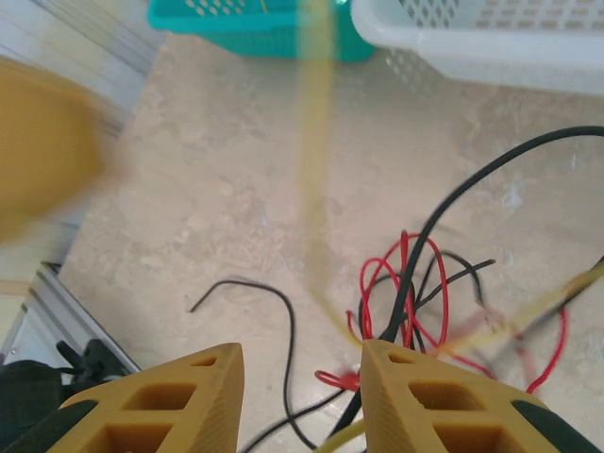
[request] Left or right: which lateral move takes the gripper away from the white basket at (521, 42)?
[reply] Left.
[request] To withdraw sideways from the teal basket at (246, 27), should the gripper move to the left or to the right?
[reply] Right.
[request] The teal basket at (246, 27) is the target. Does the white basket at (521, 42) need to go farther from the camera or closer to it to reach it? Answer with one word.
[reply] Farther.
